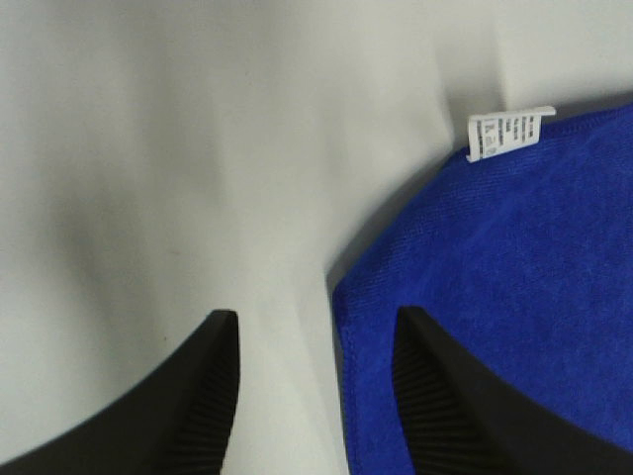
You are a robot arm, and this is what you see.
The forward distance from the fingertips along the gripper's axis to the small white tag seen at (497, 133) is 66 mm.
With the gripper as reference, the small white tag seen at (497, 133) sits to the right.
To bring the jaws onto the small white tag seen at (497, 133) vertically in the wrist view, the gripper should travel 39 mm up.
